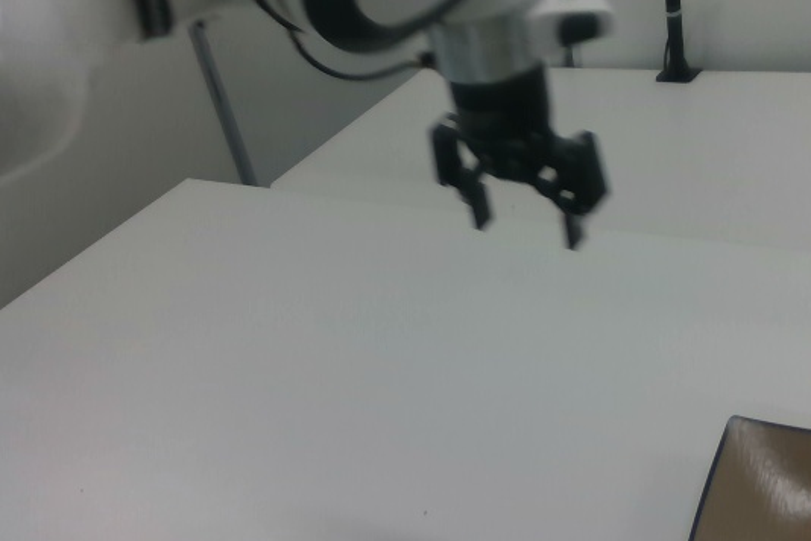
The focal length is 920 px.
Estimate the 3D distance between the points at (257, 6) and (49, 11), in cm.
16.9
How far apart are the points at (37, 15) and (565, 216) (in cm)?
40.1
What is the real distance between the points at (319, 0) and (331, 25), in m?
0.016
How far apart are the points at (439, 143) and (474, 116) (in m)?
0.084
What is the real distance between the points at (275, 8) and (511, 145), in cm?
20.8
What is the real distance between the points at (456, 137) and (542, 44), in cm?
13.3
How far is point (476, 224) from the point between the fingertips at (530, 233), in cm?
4.9
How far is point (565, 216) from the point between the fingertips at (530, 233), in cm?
5.9
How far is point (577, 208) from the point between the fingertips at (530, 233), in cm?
7.1
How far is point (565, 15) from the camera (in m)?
0.637
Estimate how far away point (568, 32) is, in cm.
64.6
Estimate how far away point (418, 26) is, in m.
0.583
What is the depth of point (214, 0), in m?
0.618
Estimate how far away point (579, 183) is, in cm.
69.6
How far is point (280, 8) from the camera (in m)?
0.582
